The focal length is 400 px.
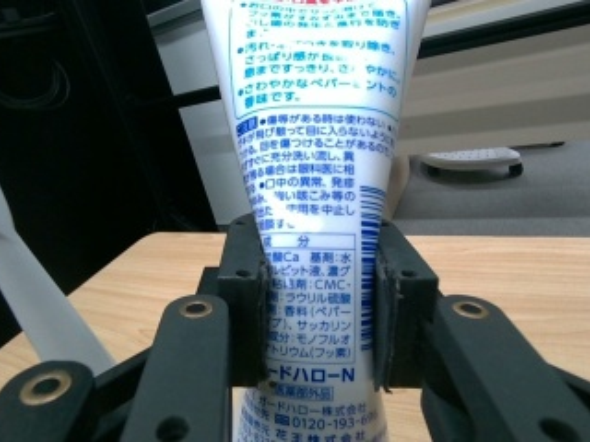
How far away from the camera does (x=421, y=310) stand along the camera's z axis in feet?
0.251

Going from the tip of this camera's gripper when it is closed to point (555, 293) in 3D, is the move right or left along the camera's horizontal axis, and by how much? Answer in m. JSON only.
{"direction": "right", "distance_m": 0.189}

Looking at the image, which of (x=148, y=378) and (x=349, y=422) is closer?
(x=148, y=378)

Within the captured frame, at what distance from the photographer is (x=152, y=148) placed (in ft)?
4.636

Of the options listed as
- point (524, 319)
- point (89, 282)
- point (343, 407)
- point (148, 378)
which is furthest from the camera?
point (89, 282)

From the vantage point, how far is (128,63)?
1293 millimetres

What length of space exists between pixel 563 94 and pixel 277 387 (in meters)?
1.293

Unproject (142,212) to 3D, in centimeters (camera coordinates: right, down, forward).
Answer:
(-58.0, -3.2, 149.6)

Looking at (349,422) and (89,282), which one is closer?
(349,422)

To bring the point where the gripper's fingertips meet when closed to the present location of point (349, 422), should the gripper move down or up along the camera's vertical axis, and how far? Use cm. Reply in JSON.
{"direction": "down", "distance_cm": 3.5}

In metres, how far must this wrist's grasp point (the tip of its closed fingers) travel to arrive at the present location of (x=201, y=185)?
1.404

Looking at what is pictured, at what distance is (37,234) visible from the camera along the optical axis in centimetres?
116.6

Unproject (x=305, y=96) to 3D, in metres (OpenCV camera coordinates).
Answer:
(0.002, -0.026, 0.083)

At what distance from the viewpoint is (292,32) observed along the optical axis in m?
0.083

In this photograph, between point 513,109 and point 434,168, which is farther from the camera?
point 434,168

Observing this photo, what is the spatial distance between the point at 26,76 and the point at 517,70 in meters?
1.386

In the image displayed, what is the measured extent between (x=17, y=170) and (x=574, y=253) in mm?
1304

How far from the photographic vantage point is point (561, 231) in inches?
50.26

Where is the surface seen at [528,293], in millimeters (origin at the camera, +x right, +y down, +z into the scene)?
(175, 55, 310)

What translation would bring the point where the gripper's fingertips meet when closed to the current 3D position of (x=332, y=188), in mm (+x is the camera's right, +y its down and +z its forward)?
(5, -13, -30)

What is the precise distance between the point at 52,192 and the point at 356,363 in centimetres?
137.4

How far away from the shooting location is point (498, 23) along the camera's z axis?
2.717 feet

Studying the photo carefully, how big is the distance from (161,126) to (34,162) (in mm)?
414

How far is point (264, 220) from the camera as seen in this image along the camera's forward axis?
86 mm

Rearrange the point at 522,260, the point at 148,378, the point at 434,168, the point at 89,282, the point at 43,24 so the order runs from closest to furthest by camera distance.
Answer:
the point at 148,378 < the point at 522,260 < the point at 89,282 < the point at 43,24 < the point at 434,168

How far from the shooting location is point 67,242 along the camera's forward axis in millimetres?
1258
